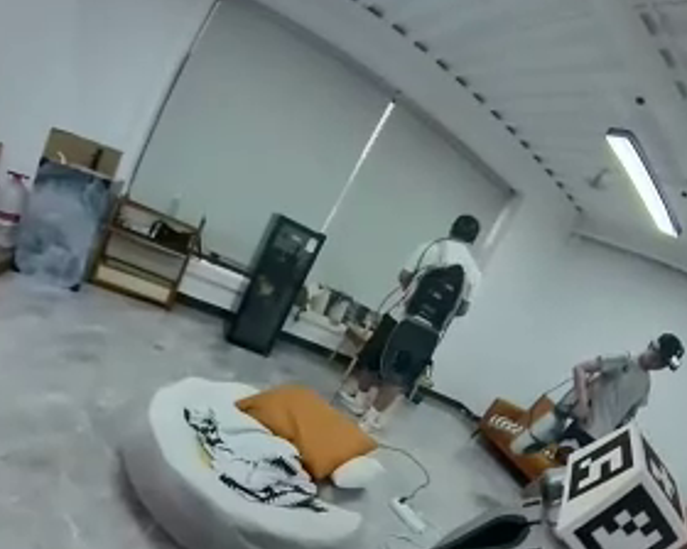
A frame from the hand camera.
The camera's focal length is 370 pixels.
Of the point at (239, 116) and the point at (435, 162), the more distant from the viewpoint is the point at (435, 162).
Of the point at (597, 417) and the point at (138, 378), the one in front from the camera's view is the point at (138, 378).
The distance between the lens and the point at (109, 481) is 1.0 m.
The z-distance from the camera to the point at (278, 133) is 3.3 m.
